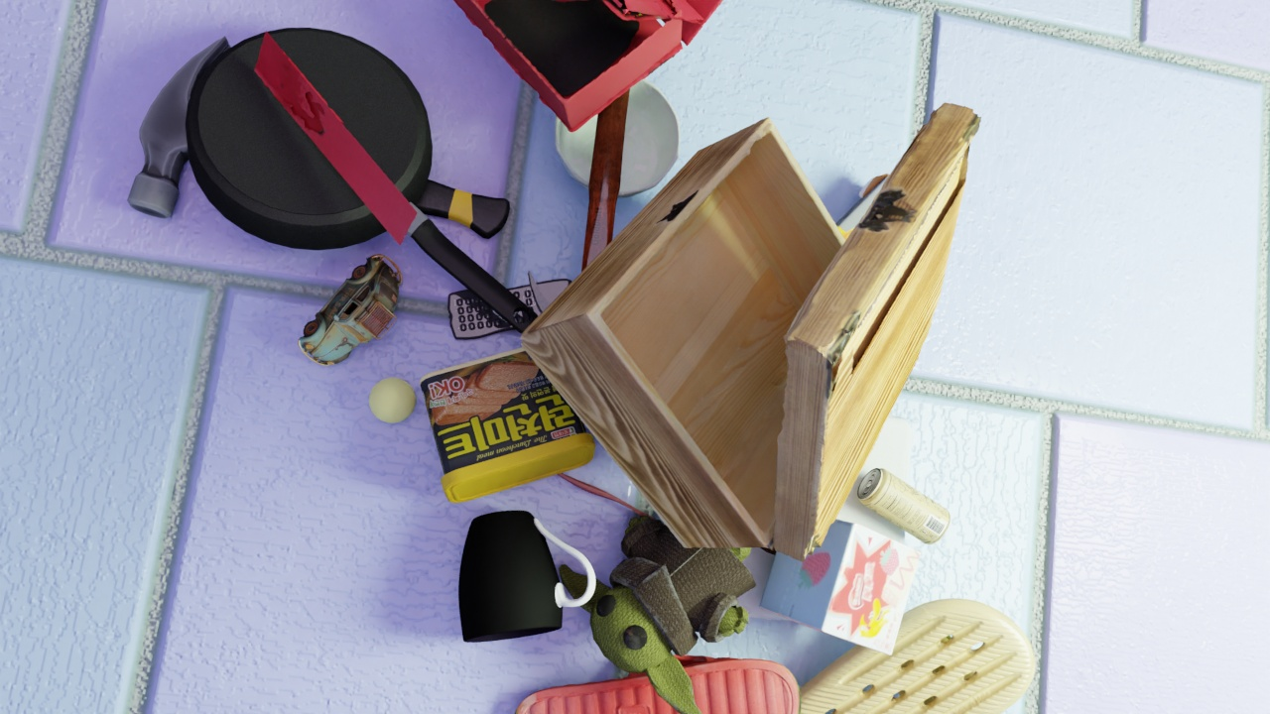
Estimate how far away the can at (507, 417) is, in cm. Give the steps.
Opposite edges: (441, 480), (592, 436)
Real span across the view ≈ 13.7 cm
Span in pixels = √((592 - 441)² + (480 - 436)²) = 157 px
Focal length ≈ 910 px
Distance = focal length · real span / span in pixels = 910 · 13.7 / 157 = 79.4 cm
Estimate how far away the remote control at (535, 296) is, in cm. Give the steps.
Opposite edges: (447, 305), (570, 283)
Real span across the view ≈ 11.6 cm
Span in pixels = √((570 - 447)² + (305 - 283)²) = 125 px
Distance = focal length · real span / span in pixels = 910 · 11.6 / 125 = 84.4 cm
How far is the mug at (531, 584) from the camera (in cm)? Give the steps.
Opposite edges: (459, 577), (595, 577)
Real span across the view ≈ 11.5 cm
Span in pixels = 595 - 459 = 136 px
Distance = focal length · real span / span in pixels = 910 · 11.5 / 136 = 76.9 cm
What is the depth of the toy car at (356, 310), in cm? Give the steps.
Opposite edges: (397, 266), (314, 361)
Real span across the view ≈ 11.0 cm
Span in pixels = √((397 - 314)² + (361 - 266)²) = 126 px
Distance = focal length · real span / span in pixels = 910 · 11.0 / 126 = 79.4 cm
